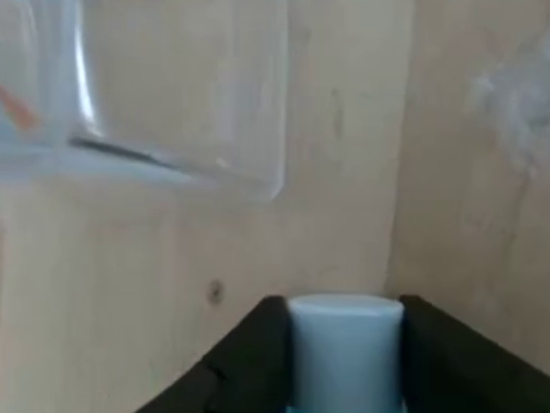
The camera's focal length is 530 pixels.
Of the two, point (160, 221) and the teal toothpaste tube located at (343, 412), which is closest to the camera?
The nearer one is the teal toothpaste tube located at (343, 412).
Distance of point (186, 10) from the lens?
It's roughly 10.9 centimetres from the lens.
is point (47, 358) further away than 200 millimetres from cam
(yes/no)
no
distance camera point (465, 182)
It's about 9.7 centimetres away.
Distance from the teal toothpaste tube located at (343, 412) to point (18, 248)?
Estimated: 8.0 centimetres.
